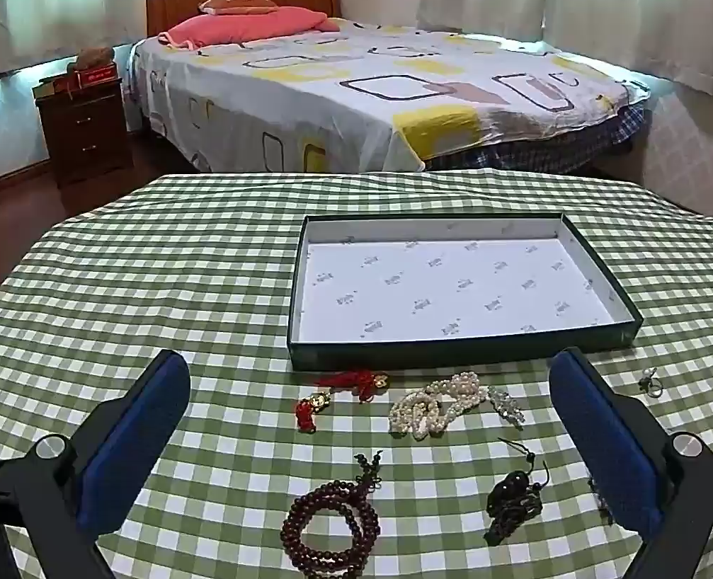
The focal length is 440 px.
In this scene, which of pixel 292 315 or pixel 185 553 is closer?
pixel 185 553

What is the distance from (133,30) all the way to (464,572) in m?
2.602

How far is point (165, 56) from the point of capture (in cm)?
161.5

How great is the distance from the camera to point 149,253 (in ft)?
1.687

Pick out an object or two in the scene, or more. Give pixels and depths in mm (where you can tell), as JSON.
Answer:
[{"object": "dark green tray", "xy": [463, 347], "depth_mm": 355}, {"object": "brown bead bracelet", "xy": [330, 531]}, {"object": "nightstand", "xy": [88, 129], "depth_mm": 1778}, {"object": "pearl strand", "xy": [438, 405]}, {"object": "ring", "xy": [648, 382]}, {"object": "round table", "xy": [158, 271], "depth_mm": 483}]

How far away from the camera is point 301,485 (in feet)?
0.940

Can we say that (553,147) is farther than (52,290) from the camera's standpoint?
Yes

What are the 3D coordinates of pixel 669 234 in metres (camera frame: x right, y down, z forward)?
(0.483, -0.069, 0.545)

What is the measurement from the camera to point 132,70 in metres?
1.942

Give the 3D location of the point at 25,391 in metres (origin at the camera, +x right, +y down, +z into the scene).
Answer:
(-0.318, 0.111, 0.325)

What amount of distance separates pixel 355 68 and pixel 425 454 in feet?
3.611

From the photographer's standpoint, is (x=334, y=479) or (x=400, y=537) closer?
(x=400, y=537)

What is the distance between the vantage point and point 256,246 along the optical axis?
0.525 metres

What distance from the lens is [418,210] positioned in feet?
1.932

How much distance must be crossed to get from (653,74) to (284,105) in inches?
59.38

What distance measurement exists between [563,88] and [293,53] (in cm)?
96.5

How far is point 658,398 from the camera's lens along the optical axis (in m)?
0.323

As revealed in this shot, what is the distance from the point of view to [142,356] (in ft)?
1.227
